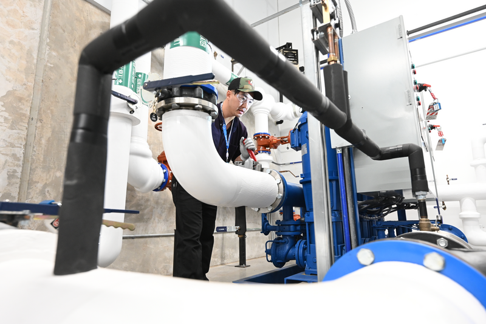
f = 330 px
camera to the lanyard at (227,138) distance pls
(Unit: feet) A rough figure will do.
~9 feet
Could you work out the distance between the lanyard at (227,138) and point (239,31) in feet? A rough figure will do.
~6 feet
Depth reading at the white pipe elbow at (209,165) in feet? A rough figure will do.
~5 feet
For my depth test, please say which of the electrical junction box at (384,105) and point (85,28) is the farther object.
Point (85,28)
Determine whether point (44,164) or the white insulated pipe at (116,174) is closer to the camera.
The white insulated pipe at (116,174)
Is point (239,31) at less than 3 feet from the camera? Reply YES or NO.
YES
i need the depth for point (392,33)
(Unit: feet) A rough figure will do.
~7 feet
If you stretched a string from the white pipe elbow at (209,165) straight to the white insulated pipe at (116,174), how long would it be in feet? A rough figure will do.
~2 feet
